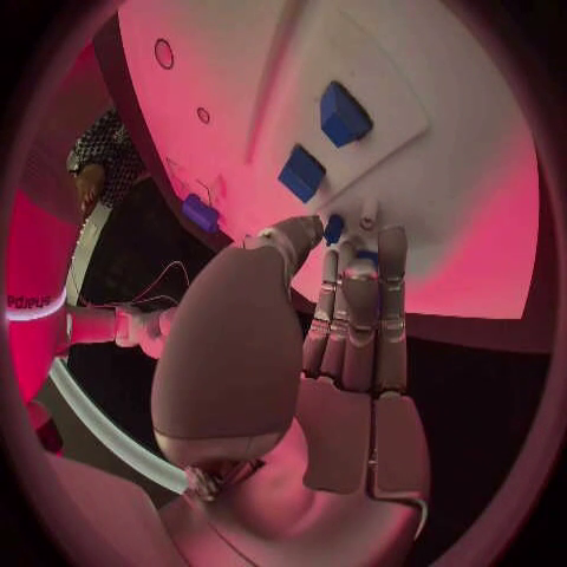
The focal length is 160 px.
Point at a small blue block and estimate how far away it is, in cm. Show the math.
Pixel: (301, 174)
Edges: (288, 161), (317, 188)
Size in pixels = √((317 − 288)² + (188 − 161)²) = 40 px
True size ≈ 2.0 cm
Depth = focal length × true size / size in pixels = 160 × 2.0 / 40 = 8.0 cm
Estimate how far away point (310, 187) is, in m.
0.080
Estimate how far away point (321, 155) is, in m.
0.076
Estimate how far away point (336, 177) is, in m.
0.084
